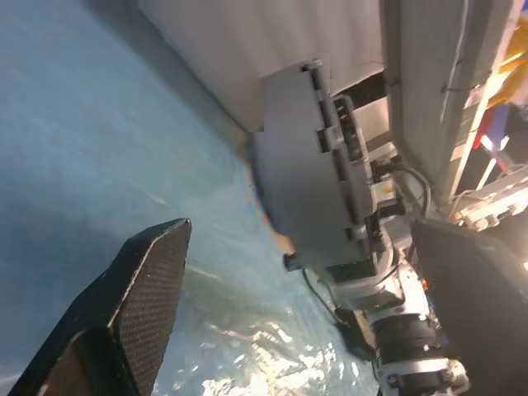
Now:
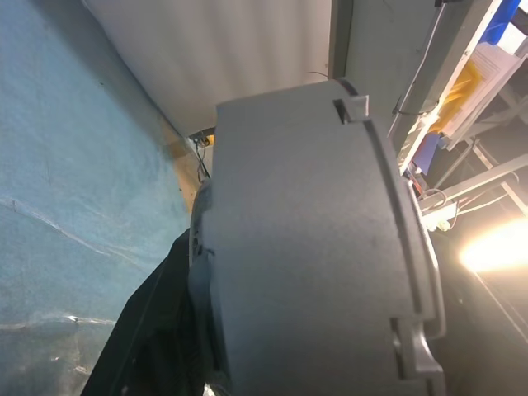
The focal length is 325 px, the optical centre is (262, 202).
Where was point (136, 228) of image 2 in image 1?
[220, 213]
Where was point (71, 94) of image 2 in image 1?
[164, 115]
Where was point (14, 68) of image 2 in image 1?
[130, 103]
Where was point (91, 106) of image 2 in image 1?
[179, 122]
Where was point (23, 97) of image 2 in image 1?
[138, 122]
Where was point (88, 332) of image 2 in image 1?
[194, 274]
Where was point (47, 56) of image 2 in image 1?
[147, 90]
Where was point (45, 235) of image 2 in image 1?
[162, 211]
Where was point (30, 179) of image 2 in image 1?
[148, 176]
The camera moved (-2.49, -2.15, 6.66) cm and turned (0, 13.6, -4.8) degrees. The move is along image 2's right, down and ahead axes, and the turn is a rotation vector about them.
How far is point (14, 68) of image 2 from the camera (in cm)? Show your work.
In image 1: (130, 103)
Lens distortion: too large to triangulate
Estimated depth ≈ 23.8 cm
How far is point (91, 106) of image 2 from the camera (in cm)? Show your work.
In image 1: (179, 122)
Lens distortion: small
Corrected for the turn = (179, 122) rotated by (0, -13.6, 4.8) degrees = (98, 104)
Disparity in x = 98 - 91 = 7 px, too small to triangulate
Estimated depth ≈ 36.5 cm
